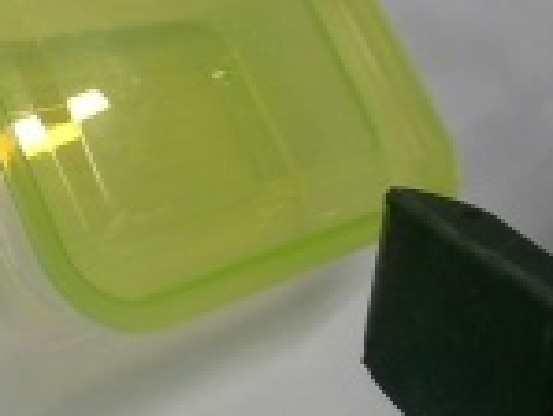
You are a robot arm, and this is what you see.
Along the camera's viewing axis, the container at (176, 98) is 26.5 cm out.
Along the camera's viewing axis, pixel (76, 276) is 16.1 cm out.
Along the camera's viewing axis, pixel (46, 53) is 23.5 cm out.
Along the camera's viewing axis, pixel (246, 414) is 23.7 cm out.
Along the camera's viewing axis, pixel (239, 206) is 26.6 cm out.
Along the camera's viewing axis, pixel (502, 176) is 38.4 cm out.
